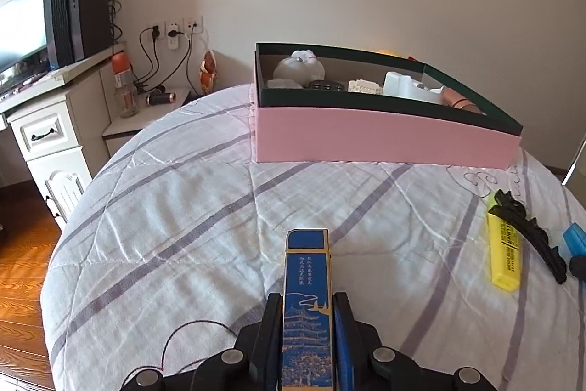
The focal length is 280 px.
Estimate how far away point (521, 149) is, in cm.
31.8
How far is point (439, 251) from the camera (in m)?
0.164
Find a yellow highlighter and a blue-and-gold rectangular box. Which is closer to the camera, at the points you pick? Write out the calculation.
Yellow highlighter: pixel (503, 236), depth ≈ 16.5 cm
Blue-and-gold rectangular box: pixel (307, 363), depth ≈ 9.2 cm
Compare the depths: 9.2 < 16.5
Closer to the camera: blue-and-gold rectangular box
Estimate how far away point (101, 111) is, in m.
0.784
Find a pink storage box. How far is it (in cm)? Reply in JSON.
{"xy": [299, 124], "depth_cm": 19.9}
